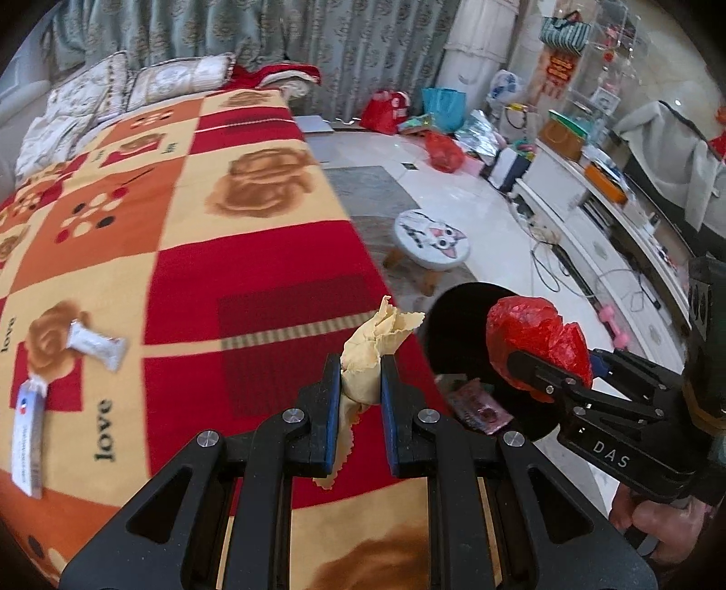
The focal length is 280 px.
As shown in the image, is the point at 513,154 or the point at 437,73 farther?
the point at 437,73

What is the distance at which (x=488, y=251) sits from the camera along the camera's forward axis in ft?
3.845

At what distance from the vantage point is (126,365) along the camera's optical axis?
0.174m

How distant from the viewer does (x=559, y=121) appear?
40.68 inches

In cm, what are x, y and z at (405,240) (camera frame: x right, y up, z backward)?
(14.2, 17.3, -83.8)

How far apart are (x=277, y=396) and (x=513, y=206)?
1.730 m

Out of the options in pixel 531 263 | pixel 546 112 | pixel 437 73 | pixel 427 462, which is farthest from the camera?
pixel 437 73

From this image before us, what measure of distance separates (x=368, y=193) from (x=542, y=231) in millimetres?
1026

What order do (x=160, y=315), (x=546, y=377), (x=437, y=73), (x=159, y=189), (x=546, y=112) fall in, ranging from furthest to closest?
(x=437, y=73), (x=546, y=112), (x=159, y=189), (x=160, y=315), (x=546, y=377)

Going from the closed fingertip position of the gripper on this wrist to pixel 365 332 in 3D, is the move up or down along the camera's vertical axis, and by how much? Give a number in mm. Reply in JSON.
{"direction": "up", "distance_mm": 18}

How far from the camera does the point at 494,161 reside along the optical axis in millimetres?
1574

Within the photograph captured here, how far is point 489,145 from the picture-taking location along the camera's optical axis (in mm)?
1551

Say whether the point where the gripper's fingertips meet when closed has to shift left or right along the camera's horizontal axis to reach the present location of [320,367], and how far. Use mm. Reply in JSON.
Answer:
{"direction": "left", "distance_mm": 30}

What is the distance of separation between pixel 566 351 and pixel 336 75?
2191 millimetres

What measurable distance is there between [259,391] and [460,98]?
87.97 inches

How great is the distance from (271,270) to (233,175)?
0.205m

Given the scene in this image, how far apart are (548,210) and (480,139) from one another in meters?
0.695

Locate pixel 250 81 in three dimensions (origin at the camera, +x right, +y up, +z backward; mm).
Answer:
(-561, 1106, -1043)

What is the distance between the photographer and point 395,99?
166.7 cm

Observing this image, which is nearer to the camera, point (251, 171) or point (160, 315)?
point (160, 315)

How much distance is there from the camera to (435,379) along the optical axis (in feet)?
0.734

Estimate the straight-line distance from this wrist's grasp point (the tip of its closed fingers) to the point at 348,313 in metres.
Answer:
0.118

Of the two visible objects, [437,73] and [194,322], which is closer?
[194,322]

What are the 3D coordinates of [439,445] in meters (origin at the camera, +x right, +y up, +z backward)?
(0.022, -0.040, -0.066)

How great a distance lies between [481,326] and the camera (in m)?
0.359

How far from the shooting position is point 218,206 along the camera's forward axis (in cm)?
31.1

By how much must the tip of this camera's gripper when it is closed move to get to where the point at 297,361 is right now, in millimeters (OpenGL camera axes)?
(-48, -16, -81)
